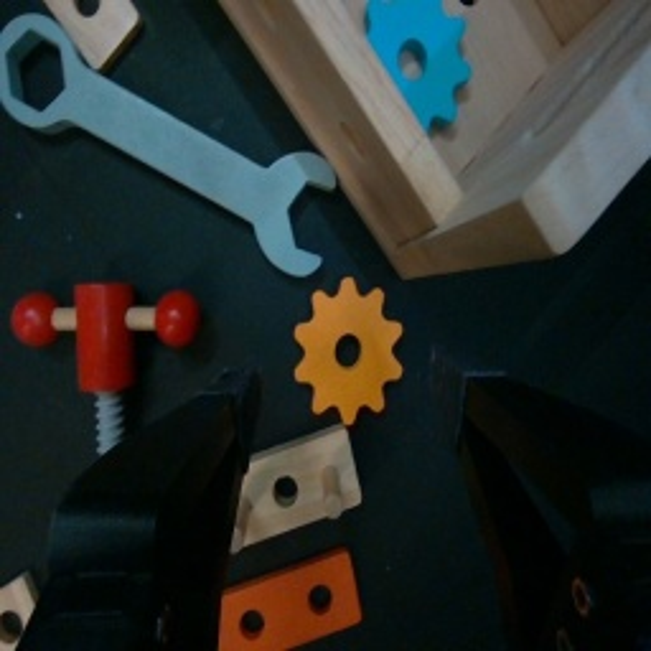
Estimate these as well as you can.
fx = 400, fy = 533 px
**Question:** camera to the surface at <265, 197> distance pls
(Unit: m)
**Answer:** 0.20 m

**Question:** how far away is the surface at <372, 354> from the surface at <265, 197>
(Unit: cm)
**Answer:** 8 cm

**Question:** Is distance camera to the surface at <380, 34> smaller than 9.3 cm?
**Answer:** no

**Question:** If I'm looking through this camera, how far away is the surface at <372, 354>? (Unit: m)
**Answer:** 0.22 m

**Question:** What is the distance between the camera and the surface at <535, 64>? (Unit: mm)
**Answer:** 192 mm

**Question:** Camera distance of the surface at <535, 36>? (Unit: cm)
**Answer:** 19 cm

